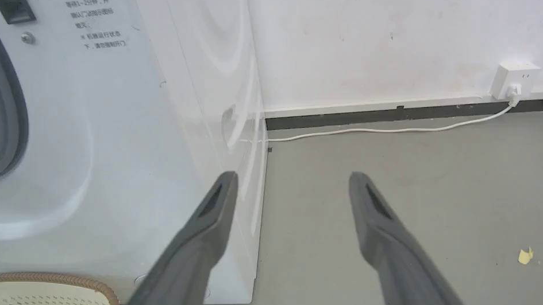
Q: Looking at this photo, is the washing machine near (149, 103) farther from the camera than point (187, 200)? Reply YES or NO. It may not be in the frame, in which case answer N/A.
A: NO
